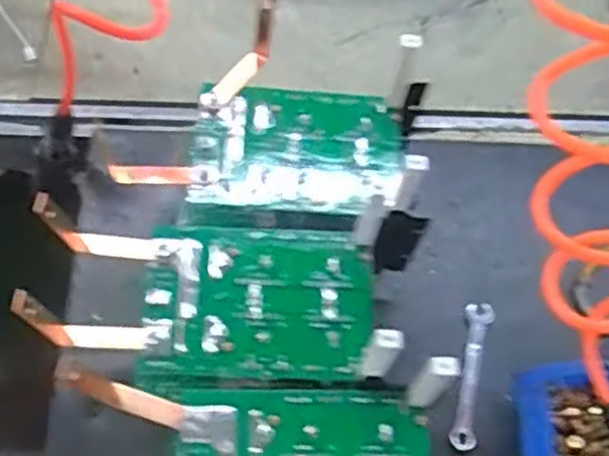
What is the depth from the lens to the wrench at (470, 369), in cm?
63.2
